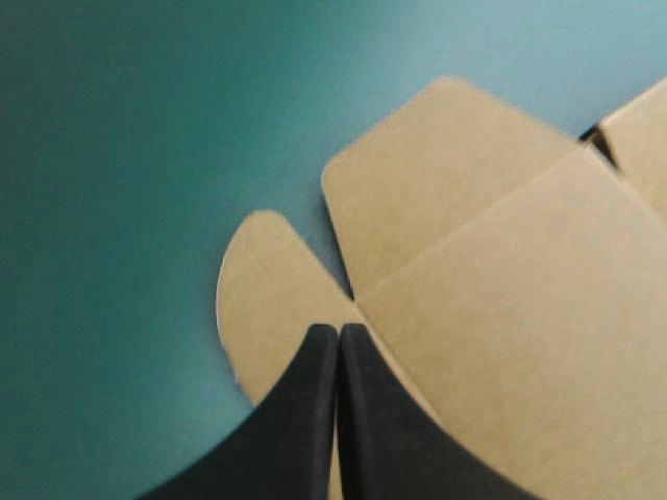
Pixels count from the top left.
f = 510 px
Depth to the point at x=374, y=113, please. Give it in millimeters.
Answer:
429 millimeters.
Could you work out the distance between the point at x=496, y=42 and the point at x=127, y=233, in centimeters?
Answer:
34.6 centimeters.
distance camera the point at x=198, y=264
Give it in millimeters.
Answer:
389 millimeters.
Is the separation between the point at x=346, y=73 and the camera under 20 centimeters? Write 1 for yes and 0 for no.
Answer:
0
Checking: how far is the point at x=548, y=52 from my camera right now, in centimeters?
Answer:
44.9 centimeters.
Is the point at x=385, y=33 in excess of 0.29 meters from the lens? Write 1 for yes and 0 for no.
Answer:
1
